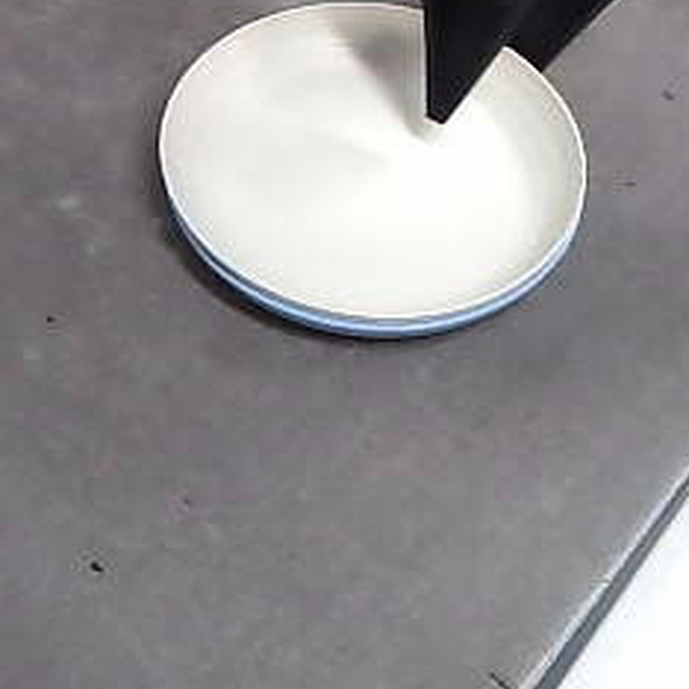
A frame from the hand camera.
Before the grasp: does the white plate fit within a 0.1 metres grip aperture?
Nope
